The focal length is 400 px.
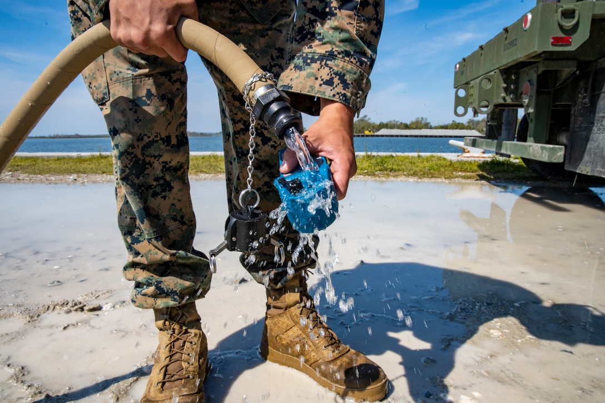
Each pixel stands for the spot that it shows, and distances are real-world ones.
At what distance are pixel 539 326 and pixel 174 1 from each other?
1.83 metres

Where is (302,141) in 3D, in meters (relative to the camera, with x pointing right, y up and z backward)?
(0.00, 0.13, -0.85)

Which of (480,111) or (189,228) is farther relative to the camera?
(480,111)

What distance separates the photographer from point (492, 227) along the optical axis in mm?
3219

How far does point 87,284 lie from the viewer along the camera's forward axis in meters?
2.08

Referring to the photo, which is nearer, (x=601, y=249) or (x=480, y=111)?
(x=601, y=249)

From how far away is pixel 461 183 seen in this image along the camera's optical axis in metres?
5.39

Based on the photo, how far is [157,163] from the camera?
135 centimetres

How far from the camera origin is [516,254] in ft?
8.37

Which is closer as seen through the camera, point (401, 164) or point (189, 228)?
point (189, 228)

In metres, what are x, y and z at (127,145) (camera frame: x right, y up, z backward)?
(-0.57, 0.18, -1.30)

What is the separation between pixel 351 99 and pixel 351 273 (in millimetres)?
1418

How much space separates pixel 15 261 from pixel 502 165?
662cm

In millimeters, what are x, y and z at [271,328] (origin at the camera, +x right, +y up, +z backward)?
(-116, -475, -1490)

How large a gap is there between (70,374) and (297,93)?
124 centimetres

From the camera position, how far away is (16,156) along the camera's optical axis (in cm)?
1038

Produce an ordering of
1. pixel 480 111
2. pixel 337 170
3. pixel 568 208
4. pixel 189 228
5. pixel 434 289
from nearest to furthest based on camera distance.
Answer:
pixel 337 170
pixel 189 228
pixel 434 289
pixel 568 208
pixel 480 111

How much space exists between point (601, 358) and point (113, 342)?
1.85m

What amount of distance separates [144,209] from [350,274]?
130 centimetres

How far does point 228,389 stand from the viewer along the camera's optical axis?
1.32 meters

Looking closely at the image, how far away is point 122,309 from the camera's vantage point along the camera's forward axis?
183cm

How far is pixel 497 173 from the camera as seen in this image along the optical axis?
19.7 feet

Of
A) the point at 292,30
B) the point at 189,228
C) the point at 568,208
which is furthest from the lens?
the point at 568,208
